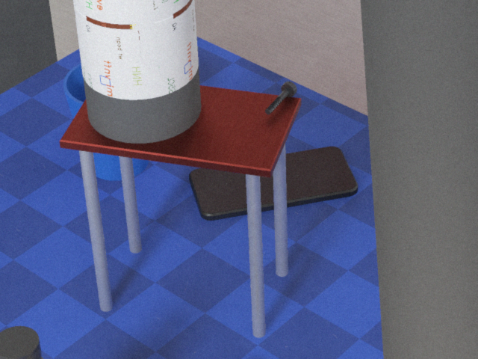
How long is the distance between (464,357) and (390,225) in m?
0.072

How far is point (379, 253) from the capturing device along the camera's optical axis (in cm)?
61.6

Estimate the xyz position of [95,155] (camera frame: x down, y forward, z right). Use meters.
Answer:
(-0.022, 1.297, -0.131)

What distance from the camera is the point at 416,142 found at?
21.54 inches

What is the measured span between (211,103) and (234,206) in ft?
0.617

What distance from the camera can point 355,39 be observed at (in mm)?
3140

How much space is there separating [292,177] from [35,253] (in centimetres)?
24.4

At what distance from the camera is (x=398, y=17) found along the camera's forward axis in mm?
516

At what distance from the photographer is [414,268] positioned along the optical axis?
590 millimetres

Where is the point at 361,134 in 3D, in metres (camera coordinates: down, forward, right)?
(-0.043, 1.358, 0.117)

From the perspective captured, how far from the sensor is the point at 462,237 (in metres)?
0.570

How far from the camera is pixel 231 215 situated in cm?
126.4

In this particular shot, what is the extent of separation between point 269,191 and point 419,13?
0.777 metres

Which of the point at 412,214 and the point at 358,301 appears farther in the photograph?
the point at 358,301

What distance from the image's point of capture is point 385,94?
54.6 centimetres

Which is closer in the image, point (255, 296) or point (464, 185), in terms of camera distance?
point (464, 185)

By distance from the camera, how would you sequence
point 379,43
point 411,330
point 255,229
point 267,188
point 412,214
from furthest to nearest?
point 267,188 → point 255,229 → point 411,330 → point 412,214 → point 379,43
